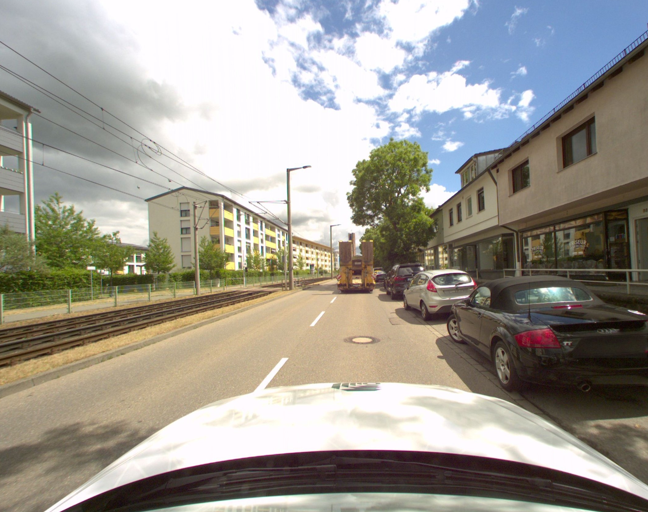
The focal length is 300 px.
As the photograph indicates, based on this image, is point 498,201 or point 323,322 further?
point 498,201

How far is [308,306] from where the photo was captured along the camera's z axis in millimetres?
12923

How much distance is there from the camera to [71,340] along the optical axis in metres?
7.73

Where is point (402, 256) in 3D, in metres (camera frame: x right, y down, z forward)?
(7.66, 0.02, 28.13)

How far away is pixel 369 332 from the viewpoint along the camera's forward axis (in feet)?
23.5

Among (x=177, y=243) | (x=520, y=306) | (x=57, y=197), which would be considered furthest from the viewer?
(x=177, y=243)

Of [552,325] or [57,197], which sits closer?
[552,325]

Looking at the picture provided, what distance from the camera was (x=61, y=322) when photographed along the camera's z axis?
12.5 meters

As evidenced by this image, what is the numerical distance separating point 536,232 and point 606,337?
1212 centimetres

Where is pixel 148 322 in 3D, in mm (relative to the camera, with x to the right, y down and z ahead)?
(-6536, 2492, 11853)

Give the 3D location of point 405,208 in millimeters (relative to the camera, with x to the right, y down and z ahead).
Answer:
(7193, -4031, 25411)

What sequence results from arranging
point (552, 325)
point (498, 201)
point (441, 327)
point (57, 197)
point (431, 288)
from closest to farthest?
point (552, 325) → point (441, 327) → point (431, 288) → point (498, 201) → point (57, 197)

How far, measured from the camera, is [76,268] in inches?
1009

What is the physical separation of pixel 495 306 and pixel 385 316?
18.4ft

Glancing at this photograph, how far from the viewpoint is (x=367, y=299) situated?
1518 cm

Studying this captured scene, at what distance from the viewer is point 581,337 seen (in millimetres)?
2859

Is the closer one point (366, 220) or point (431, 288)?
point (431, 288)

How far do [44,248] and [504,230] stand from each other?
3332 cm

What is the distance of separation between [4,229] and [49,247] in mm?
6300

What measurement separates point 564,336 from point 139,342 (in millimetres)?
7423

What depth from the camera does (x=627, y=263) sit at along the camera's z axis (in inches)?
343

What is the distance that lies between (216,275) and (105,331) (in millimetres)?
30922

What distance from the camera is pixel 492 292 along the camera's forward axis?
14.1ft
